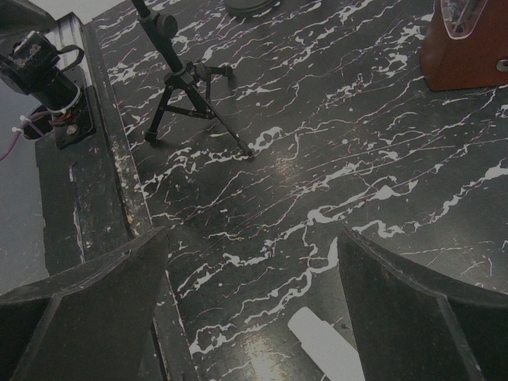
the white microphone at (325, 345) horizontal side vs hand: Right.
